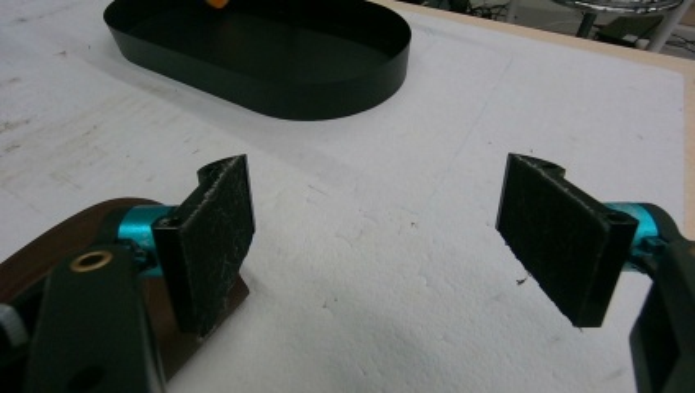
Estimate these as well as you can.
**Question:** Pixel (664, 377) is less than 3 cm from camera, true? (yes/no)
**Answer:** no

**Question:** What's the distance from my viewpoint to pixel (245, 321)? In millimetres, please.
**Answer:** roughly 155 mm

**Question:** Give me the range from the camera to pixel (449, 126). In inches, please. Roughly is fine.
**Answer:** roughly 10 in

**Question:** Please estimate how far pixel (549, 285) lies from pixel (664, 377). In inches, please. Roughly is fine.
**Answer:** roughly 1 in

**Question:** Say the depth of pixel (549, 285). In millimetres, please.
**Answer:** roughly 89 mm

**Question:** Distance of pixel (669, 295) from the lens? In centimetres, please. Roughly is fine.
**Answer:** roughly 6 cm

